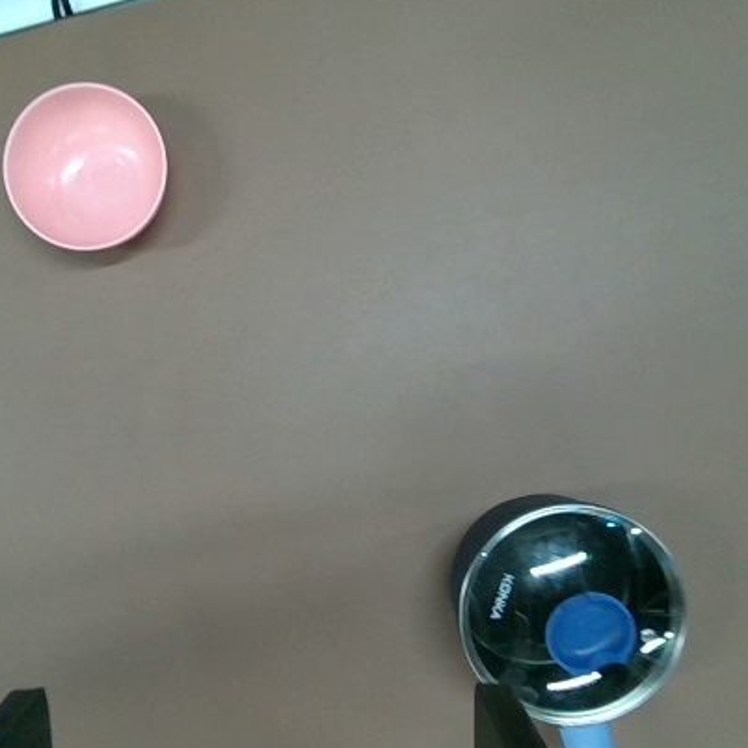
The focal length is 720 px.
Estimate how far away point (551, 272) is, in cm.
61.9
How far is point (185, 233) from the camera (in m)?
0.636
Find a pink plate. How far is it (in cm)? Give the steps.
Position in the image: (86, 153)
Opposite edges: (85, 82), (85, 250)
Span in pixels = 250 - 82 = 168 px
Actual span ~ 13.6 cm
Depth = focal length * actual span / span in pixels = 720 * 13.6 / 168 = 58.3 cm
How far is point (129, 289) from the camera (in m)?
0.642
